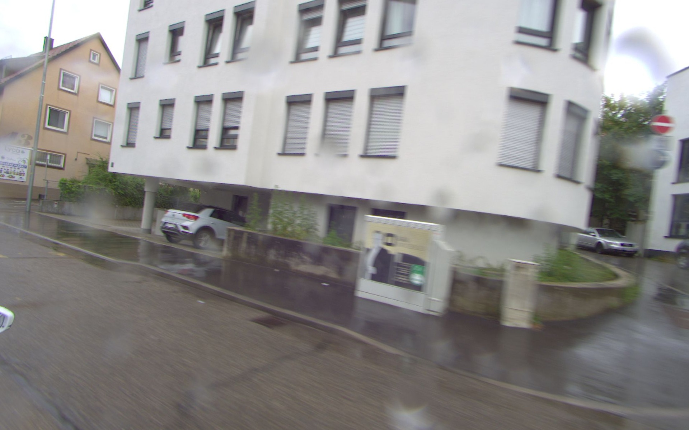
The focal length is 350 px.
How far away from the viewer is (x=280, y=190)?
11.5 m

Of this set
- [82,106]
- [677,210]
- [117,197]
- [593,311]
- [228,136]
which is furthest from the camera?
[82,106]

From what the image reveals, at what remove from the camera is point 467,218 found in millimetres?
8921

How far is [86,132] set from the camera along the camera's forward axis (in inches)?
1058

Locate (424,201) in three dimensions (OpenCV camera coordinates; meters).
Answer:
(1.92, -0.54, 8.62)

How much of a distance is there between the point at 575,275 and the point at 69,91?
107 ft

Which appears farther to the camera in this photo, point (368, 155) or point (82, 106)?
point (82, 106)

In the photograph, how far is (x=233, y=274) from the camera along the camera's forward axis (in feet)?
31.7

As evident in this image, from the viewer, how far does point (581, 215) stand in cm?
927

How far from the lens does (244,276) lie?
9380 mm

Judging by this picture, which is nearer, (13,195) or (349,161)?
(349,161)

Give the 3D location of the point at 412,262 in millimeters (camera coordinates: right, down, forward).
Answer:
(1219, 669, 6445)

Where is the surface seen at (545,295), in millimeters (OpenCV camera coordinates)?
(3470, 1188, 6155)

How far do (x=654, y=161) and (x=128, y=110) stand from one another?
18019mm

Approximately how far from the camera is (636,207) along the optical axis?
21.3m

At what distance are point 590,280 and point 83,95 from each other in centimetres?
3294

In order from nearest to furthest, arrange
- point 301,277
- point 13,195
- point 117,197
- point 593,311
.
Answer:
point 593,311 < point 301,277 < point 117,197 < point 13,195

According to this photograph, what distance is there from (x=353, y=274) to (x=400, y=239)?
1.58 m

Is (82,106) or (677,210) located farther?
(82,106)

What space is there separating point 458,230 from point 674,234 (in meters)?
17.5

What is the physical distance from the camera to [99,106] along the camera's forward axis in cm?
2741

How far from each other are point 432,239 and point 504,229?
3.59 meters

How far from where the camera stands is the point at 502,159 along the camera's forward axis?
8.41m
